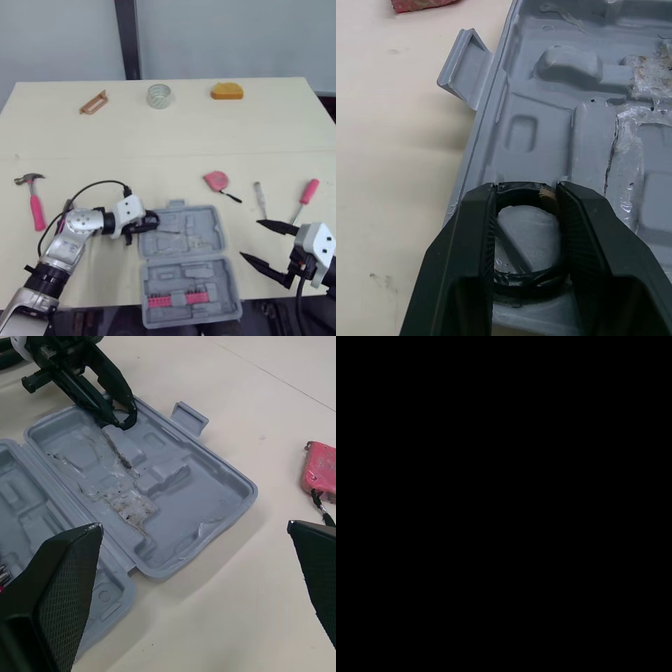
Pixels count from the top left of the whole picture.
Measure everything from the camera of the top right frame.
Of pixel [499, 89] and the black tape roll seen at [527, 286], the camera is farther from pixel [499, 89].
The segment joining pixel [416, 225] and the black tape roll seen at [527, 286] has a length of 0.060 m.
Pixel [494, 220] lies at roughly 0.092 m from the camera.
